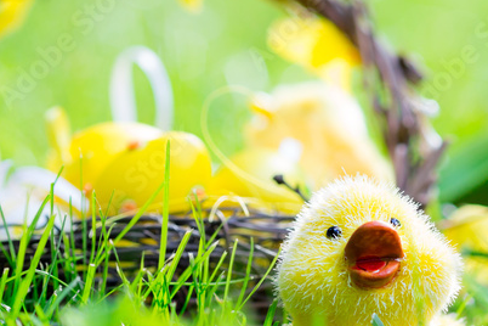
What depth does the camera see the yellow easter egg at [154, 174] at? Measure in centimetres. 38.9 centimetres
